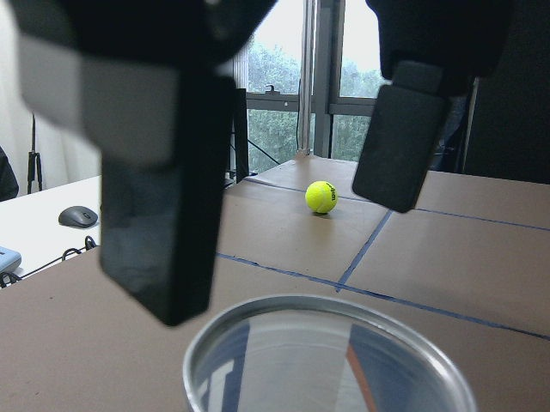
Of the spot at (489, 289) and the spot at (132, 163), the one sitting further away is the spot at (489, 289).
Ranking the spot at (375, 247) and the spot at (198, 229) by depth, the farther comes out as the spot at (375, 247).
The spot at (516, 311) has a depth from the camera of 512 millimeters.
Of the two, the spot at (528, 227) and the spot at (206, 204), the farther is the spot at (528, 227).
